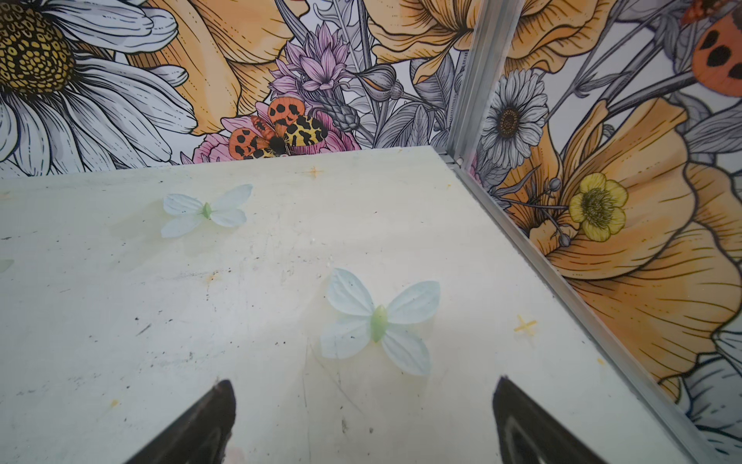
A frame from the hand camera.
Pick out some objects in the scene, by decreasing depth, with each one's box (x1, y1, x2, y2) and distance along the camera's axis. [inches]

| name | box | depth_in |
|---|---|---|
| white butterfly | [161, 184, 252, 238] | 12.2 |
| white butterfly | [321, 269, 440, 375] | 8.5 |

